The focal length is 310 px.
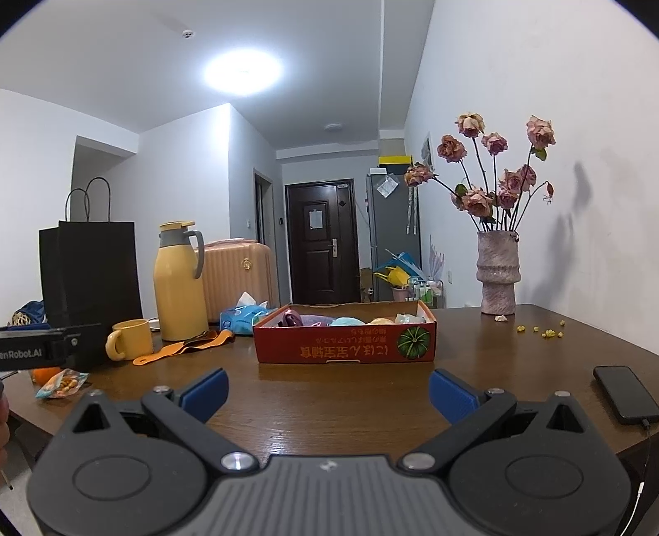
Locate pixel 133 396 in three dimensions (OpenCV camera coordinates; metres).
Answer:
(-0.317, 0.197, 0.390)

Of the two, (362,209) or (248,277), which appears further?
(362,209)

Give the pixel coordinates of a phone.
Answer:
(625,394)

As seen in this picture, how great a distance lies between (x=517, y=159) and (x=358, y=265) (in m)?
4.208

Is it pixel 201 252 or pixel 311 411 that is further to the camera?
pixel 201 252

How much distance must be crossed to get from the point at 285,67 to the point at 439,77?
1.483 metres

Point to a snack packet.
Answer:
(62, 382)

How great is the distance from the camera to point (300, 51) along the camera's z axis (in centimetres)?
221.0

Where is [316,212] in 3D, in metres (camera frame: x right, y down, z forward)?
(-0.213, -0.938, 5.172)

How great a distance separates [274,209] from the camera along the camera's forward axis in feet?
15.501

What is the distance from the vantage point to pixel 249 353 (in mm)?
609

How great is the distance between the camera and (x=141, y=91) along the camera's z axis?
2.290 meters

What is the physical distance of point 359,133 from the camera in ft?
14.273

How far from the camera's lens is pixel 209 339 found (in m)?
0.706

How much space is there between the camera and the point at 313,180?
5136 mm

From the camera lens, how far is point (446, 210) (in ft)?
6.985

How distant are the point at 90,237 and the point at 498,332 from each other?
95.8cm

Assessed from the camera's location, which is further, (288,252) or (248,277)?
(288,252)

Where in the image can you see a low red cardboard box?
(345, 343)

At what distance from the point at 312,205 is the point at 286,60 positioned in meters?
2.954
